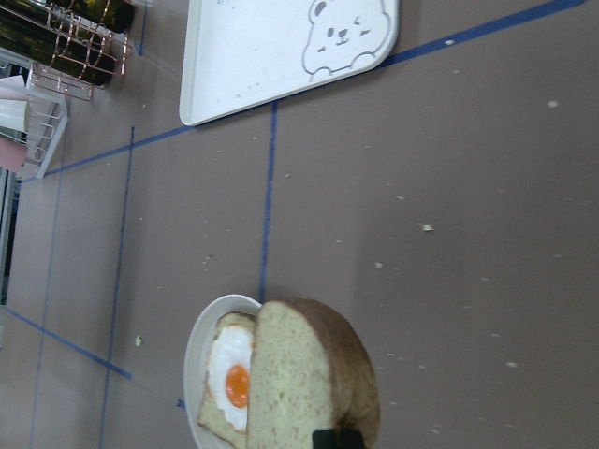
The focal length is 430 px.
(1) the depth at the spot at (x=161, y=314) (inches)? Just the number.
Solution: 25.7
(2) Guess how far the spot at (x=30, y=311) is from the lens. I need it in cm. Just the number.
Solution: 113.6
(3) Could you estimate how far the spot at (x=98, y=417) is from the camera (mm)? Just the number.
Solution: 768
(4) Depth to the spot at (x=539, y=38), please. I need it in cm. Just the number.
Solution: 31.8
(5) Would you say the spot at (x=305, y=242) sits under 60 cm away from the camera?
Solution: Yes.
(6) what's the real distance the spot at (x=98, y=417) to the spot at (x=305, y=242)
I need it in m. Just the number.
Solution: 0.578
